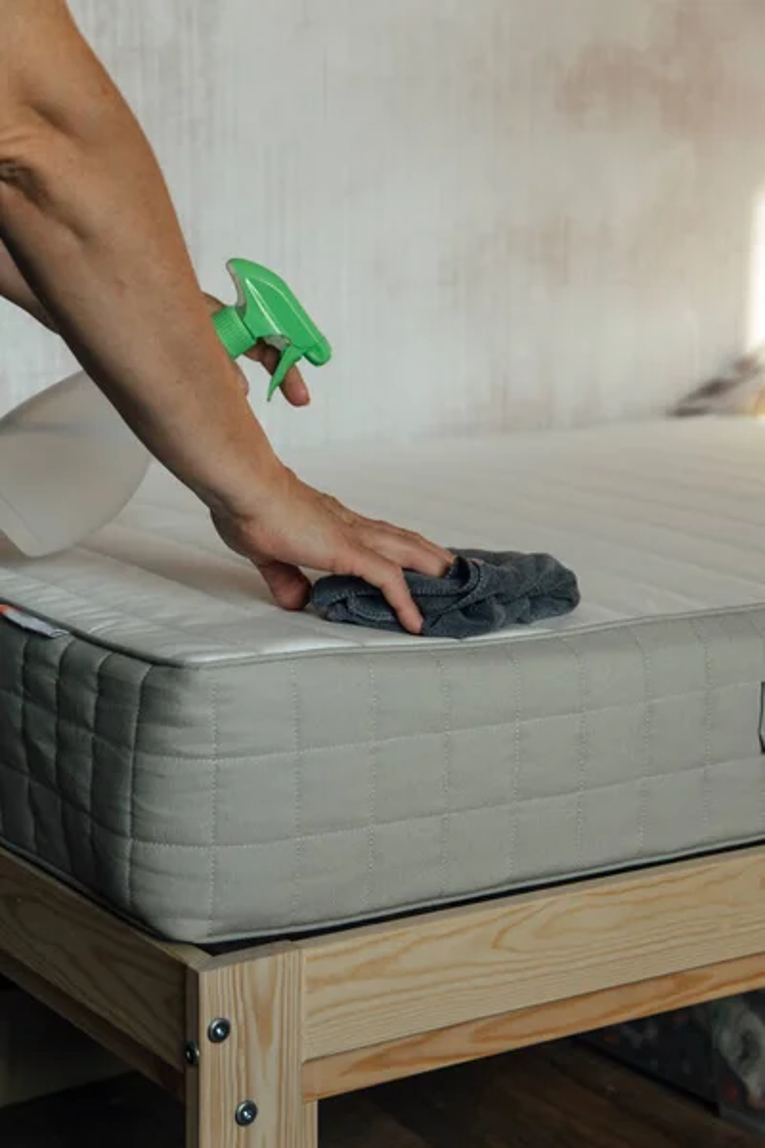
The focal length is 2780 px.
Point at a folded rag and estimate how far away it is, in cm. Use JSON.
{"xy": [459, 596], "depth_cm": 182.9}
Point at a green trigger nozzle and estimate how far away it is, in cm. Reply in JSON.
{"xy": [268, 322], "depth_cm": 203.5}
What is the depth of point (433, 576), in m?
1.857
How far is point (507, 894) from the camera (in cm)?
182.8
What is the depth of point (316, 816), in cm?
173.3
